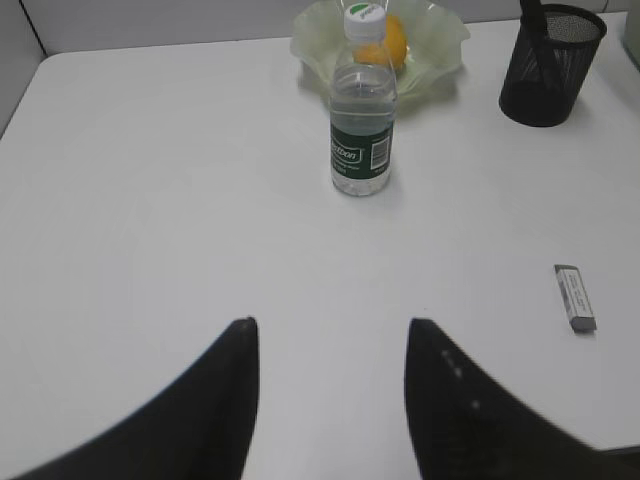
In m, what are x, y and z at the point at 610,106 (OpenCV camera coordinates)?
(0.333, -0.134, 0.569)

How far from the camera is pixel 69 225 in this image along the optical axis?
1.525ft

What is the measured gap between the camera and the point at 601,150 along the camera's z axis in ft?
1.70

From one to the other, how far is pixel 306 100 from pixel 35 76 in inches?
13.94

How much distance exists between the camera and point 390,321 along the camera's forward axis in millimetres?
390

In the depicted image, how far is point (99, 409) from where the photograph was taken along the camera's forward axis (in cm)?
34.9

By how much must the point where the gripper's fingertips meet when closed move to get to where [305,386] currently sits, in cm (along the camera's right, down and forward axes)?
(-1.3, 8.3, 23.6)

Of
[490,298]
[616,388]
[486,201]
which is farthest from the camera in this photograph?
[486,201]

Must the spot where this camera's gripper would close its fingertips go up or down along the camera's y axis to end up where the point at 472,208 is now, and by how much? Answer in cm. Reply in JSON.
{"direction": "up", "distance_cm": 4.9}

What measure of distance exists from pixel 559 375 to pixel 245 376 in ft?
1.07

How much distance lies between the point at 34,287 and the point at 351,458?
296mm

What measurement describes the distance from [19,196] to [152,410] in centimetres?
49.8

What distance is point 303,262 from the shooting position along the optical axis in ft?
1.41

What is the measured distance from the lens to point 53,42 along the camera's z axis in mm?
663

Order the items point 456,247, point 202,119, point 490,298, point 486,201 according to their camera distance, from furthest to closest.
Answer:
point 202,119 → point 486,201 → point 456,247 → point 490,298

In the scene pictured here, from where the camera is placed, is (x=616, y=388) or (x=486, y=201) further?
(x=486, y=201)

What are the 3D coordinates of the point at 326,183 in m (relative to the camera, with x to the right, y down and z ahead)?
(0.006, -0.040, 0.496)

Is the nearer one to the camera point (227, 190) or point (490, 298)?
point (490, 298)

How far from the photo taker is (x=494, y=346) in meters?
0.37

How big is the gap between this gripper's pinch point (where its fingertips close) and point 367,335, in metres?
0.27

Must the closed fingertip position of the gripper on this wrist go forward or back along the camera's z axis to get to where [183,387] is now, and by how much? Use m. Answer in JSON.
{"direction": "back", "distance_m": 0.034}

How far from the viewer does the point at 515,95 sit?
0.54 metres

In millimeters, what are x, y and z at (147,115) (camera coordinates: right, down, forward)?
(-201, -126, 577)

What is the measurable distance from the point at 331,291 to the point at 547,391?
0.17 meters

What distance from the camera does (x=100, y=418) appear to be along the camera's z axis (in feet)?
1.13

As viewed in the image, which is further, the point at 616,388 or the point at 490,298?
the point at 490,298

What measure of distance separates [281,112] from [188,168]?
132 millimetres
